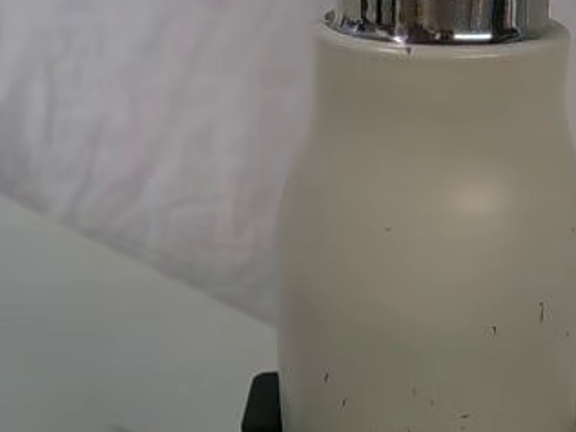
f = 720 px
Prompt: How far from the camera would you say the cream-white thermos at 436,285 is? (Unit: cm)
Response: 11.8 cm.

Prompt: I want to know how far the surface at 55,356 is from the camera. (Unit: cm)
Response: 45.9 cm.

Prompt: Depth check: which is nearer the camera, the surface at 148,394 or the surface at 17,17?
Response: The surface at 148,394.

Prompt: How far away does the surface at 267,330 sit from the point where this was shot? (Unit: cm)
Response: 54.5 cm.

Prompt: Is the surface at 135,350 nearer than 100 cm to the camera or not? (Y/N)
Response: Y.

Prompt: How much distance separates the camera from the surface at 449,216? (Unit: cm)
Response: 11.6 cm.

